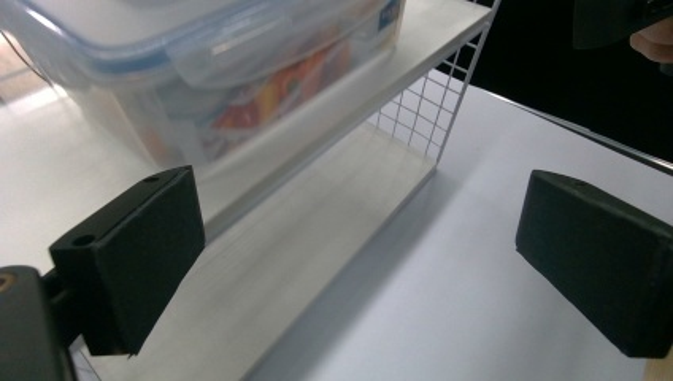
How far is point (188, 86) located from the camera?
126 mm

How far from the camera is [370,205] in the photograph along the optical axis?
38.4 cm

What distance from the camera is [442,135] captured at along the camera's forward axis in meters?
0.48

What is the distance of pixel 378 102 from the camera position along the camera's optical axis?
0.21 meters

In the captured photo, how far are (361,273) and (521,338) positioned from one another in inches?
6.23

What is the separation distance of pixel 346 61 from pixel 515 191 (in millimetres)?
320

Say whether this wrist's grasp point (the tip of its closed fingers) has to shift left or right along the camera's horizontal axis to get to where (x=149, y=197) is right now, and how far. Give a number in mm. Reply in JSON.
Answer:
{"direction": "left", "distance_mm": 50}

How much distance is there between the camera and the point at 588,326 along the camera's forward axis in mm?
324

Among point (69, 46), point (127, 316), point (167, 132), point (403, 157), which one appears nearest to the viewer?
point (127, 316)

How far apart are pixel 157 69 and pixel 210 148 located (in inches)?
1.90

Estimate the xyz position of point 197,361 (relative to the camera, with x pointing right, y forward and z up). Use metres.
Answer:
(-0.114, 0.281, -0.140)

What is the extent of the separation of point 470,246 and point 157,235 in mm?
355

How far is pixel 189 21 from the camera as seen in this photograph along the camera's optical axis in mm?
115

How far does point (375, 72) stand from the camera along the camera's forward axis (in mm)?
218

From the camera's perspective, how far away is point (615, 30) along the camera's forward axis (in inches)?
5.84

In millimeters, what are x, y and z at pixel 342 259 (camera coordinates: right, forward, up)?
(5, 343, -68)

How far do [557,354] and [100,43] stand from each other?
0.39m

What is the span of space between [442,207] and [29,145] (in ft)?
1.20

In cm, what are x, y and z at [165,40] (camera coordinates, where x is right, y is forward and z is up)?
(-5.4, 10.9, 4.8)

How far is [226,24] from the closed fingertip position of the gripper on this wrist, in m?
0.08

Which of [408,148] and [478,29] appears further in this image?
[408,148]

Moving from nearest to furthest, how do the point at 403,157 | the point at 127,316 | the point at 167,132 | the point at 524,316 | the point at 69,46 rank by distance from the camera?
the point at 127,316, the point at 69,46, the point at 167,132, the point at 524,316, the point at 403,157

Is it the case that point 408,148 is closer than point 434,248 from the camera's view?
No

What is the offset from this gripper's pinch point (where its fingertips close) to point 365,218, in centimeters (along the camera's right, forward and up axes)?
(2.2, 26.2, -2.8)

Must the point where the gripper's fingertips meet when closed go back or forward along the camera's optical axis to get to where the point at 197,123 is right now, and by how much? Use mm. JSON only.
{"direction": "forward", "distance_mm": 28}

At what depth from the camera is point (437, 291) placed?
341 millimetres

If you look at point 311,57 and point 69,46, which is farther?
point 311,57
